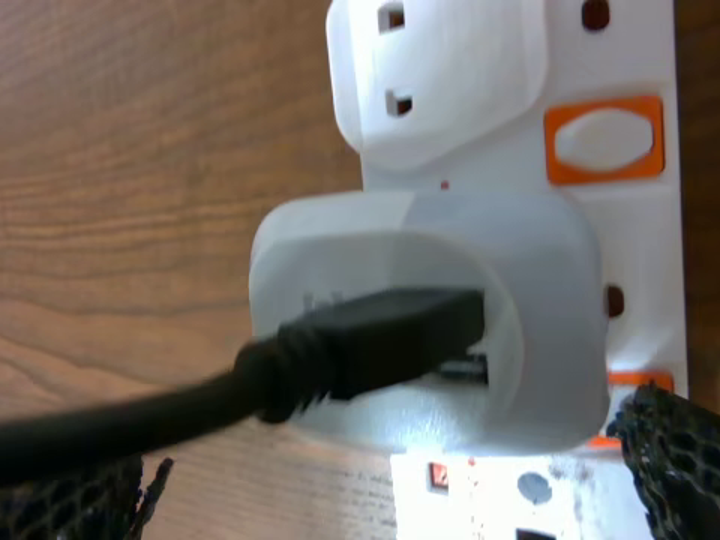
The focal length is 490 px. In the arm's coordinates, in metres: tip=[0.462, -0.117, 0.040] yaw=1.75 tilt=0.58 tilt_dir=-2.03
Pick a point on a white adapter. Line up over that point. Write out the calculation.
White adapter: at (350, 245)
Going straight down, the gripper lands at: (363, 446)
Error right in the picture: about 0.001 m
Error up in the picture: about 0.039 m
Picture right, in the arm's axes = (cos(yaw), sin(yaw)) = (cos(1.75), sin(1.75)) = (-0.178, 0.984)
Picture up, in the arm's axes = (-sin(yaw), cos(yaw)) = (-0.984, -0.178)
Move = error right * picture right + error up * picture up = 0.001 * (-0.178, 0.984) + 0.039 * (-0.984, -0.178) = (-0.039, -0.006) m
Target = tip + move = (0.462, -0.117) + (-0.039, -0.006) = (0.423, -0.123) m
Length of the move = sqrt((-0.039)^2 + (-0.006)^2) = 0.039 m
Lined up before the move (within 0.02 m)? 0.039 >= 0.02, so no
